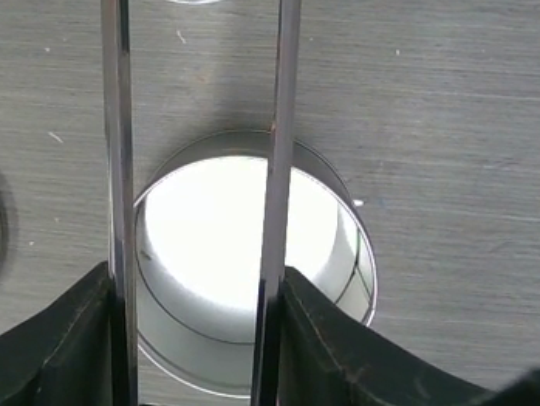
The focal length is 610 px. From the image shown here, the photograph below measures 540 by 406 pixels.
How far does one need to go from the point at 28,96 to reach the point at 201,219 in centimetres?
12.5

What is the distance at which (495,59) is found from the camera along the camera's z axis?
0.34 meters

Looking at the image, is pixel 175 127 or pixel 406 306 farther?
pixel 406 306

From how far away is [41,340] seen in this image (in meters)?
0.09

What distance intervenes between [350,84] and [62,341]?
0.28 m

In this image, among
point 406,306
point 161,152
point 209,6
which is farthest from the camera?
point 406,306

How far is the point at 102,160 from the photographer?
355 mm

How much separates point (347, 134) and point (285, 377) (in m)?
0.25

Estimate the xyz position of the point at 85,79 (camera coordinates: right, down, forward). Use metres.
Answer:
(-0.106, -0.071, 0.342)

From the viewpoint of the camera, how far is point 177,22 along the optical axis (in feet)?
1.10

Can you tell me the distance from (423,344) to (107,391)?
0.998ft

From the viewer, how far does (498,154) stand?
35.8 centimetres

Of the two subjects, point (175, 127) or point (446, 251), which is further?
point (446, 251)

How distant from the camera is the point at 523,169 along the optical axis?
1.185ft

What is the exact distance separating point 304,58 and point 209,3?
0.197 feet

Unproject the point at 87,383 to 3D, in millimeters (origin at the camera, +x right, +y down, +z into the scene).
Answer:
(-30, 30, 98)

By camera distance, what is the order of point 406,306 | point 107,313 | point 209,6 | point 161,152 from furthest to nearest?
1. point 406,306
2. point 161,152
3. point 209,6
4. point 107,313

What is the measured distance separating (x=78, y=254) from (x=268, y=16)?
18.3 cm

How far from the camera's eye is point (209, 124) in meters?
0.35

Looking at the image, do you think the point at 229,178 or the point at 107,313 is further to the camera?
the point at 229,178

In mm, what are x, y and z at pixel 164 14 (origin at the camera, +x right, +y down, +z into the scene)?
(-59, -105, 333)

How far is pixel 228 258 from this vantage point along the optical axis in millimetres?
373

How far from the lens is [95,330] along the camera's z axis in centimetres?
10.5
